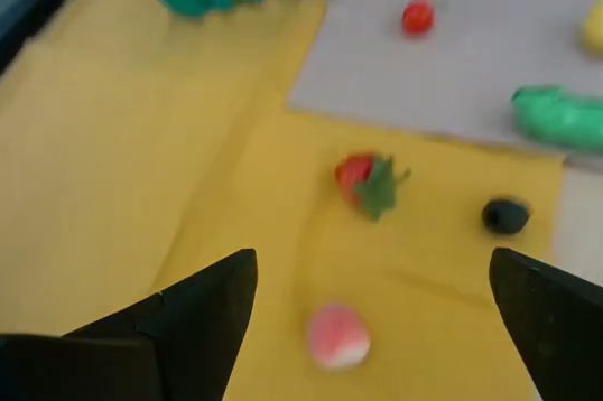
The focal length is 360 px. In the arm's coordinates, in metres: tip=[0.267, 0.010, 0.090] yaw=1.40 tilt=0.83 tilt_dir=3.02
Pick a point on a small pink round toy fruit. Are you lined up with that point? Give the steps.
Small pink round toy fruit: pixel (337, 336)
Where the gripper would land, going straight down: (361, 319)
Error right in the image ≈ -0.013 m
Error up in the image ≈ -0.009 m
Image right, in the arm's axes = (cos(yaw), sin(yaw)) = (cos(1.40), sin(1.40)) = (0.170, 0.985)
Image up, in the arm's axes = (-sin(yaw), cos(yaw)) = (-0.985, 0.170)
Move = error right * image right + error up * image up = -0.013 * (0.170, 0.985) + (-0.009) * (-0.985, 0.170) = (0.007, -0.014) m
Goal = tip + move = (0.267, 0.010) + (0.007, -0.014) = (0.274, -0.004) m
Length of the move = sqrt(0.007^2 + (-0.014)^2) = 0.016 m
Lined up (within 0.02 m)? 0.016 < 0.02, so yes
